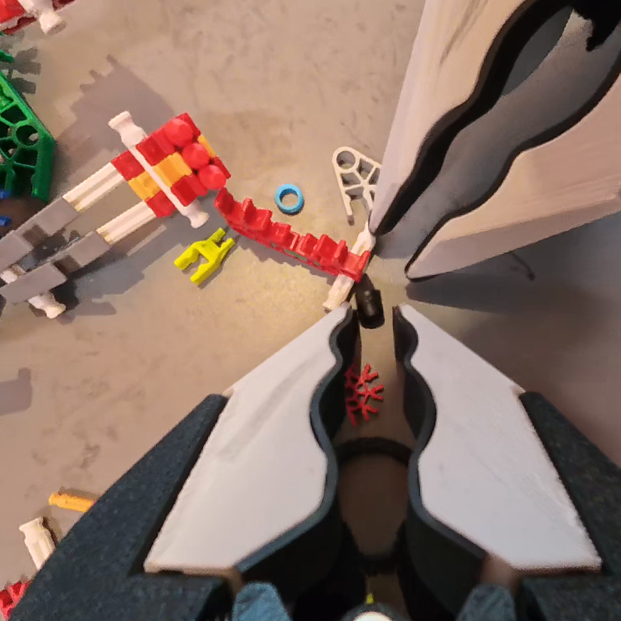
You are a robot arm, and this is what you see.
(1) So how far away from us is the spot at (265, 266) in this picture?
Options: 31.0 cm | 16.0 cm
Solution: 16.0 cm
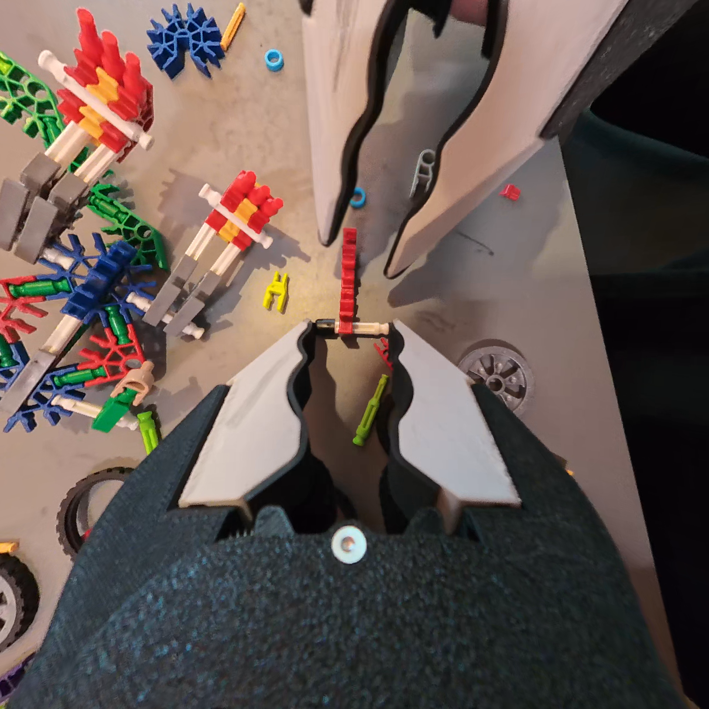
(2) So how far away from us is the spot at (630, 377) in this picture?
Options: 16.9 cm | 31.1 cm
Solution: 16.9 cm
